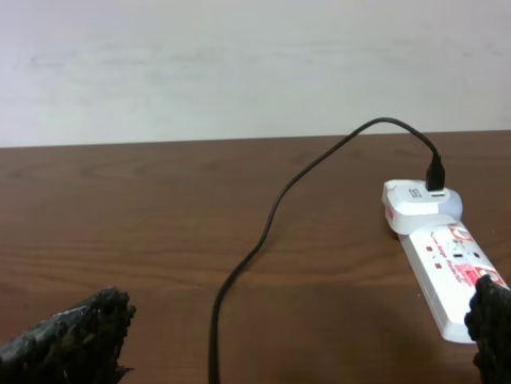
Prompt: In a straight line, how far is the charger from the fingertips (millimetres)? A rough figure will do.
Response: 309

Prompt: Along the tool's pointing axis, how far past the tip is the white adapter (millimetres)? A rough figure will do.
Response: 224

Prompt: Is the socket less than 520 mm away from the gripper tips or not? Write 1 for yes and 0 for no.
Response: 1

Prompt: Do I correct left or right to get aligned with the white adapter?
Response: right

